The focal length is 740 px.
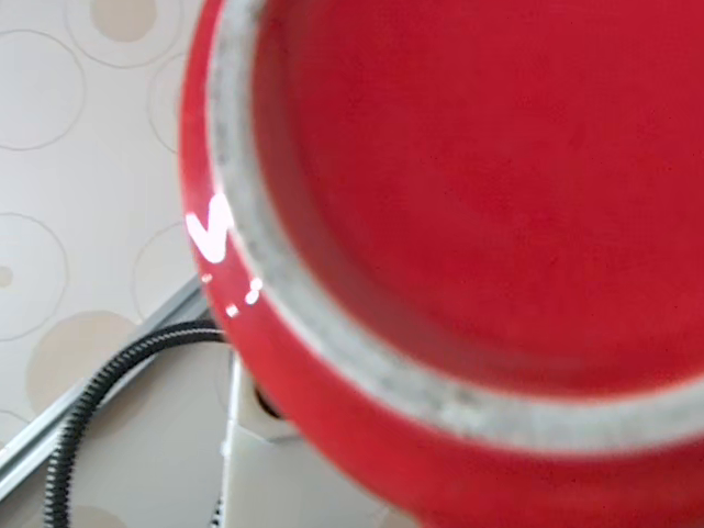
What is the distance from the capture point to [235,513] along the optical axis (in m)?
0.25

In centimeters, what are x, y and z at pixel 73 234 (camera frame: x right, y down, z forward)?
(-24.5, -3.1, 72.9)

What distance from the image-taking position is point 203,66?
7.7cm

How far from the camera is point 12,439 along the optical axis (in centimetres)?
72.3

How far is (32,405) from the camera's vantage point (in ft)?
2.38

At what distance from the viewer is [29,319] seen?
727 mm

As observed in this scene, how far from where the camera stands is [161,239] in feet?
2.42

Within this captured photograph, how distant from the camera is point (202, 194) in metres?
0.08

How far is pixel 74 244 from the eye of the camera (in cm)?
72.9

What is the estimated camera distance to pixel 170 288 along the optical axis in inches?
29.01
